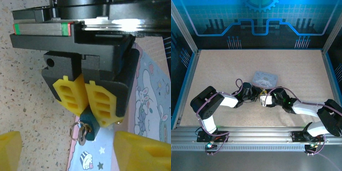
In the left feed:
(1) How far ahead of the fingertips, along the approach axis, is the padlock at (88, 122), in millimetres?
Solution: 22 millimetres.
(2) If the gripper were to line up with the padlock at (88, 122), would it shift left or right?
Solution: Right.
